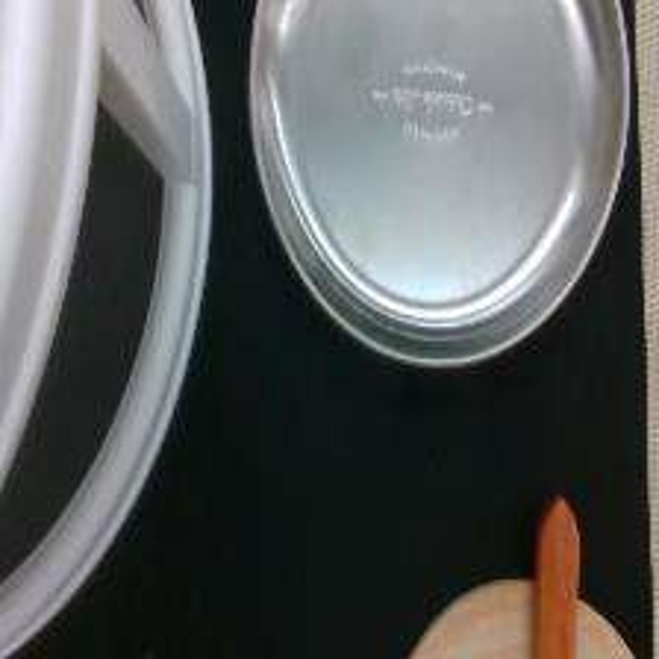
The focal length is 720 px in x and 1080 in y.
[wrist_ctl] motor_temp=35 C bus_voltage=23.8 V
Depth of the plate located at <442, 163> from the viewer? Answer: 33.3 cm
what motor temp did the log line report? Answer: The motor temp was 35 C.
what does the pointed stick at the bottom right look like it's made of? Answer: It looks like reddish-brown wood.
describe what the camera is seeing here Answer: A shiny oval metal dish sits on a black surface, with a curved white frame on the left and a pointed wooden stick over a pale round piece at the bottom right.
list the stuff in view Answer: metal dish, curved white frame, pointed wooden stick, pale round piece, black surface
